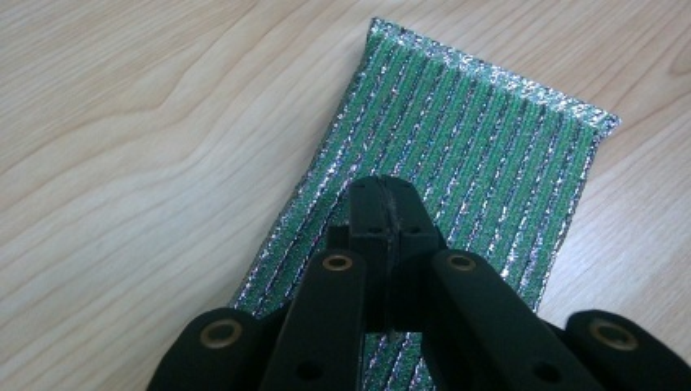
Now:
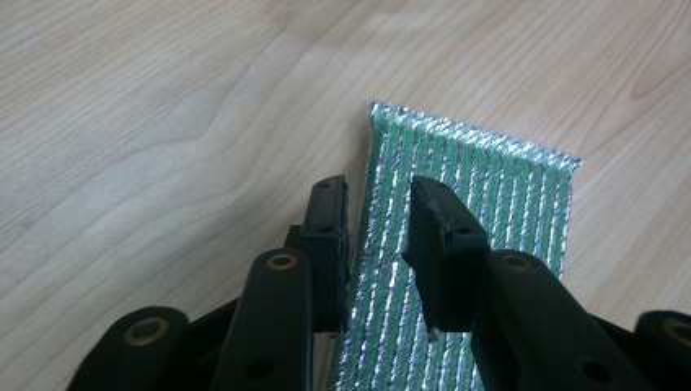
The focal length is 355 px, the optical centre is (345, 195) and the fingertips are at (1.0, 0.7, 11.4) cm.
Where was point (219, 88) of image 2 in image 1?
[182, 63]
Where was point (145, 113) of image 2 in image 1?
[109, 84]
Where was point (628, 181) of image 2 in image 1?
[660, 179]
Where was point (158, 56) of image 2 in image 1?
[130, 33]
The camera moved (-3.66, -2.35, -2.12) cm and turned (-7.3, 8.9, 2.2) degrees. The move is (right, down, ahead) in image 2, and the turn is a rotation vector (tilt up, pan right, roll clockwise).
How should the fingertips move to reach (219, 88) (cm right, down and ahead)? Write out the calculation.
In image 1: (182, 63)
Lens distortion: small
Without the rotation = (182, 63) rotated by (7.3, -8.9, -2.2) degrees = (89, 1)
Parallax in x = 89 - 219 = -130 px
Pixels from centre = 89 - 345 = -256 px
Depth = (focal length * move right - pixels from centre * move ahead) / parallax = (355 * (-3.66) - (-256) * (-2.12)) / (-130) = (-1299.3 - 542.72) / (-130) = -1842.02 / (-130) = 14.2 cm
Right of the camera = (x - centre x) * depth / focal length = (219 - 345) * 14.2 / 355 = -5.0 cm
Down from the camera = (y - centre y) * depth / focal length = (88 - 195) * 14.2 / 355 = -4.3 cm
Offset = (right, down, depth) - fingertips = (-5.0, -4.3, 14.2) - (1.0, 0.7, 11.4) = (-6.0, -5.0, 2.8) cm
Between the fingers? no
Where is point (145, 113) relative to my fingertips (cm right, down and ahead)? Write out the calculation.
In image 1: (109, 84)
Lens distortion: small
Without the rotation = (109, 84) rotated by (7.3, -8.9, -2.2) degrees = (-3, 25)
Parallax in x = -3 - 145 = -148 px
Pixels from centre = -3 - 345 = -348 px
Depth = (focal length * move right - pixels from centre * move ahead) / parallax = (355 * (-3.66) - (-348) * (-2.12)) / (-148) = (-1299.3 - 737.76) / (-148) = -2037.06 / (-148) = 13.8 cm
Right of the camera = (x - centre x) * depth / focal length = (145 - 345) * 13.8 / 355 = -7.8 cm
Down from the camera = (y - centre y) * depth / focal length = (113 - 195) * 13.8 / 355 = -3.2 cm
Offset = (right, down, depth) - fingertips = (-7.8, -3.2, 13.8) - (1.0, 0.7, 11.4) = (-8.8, -3.9, 2.4) cm
Between the fingers? no
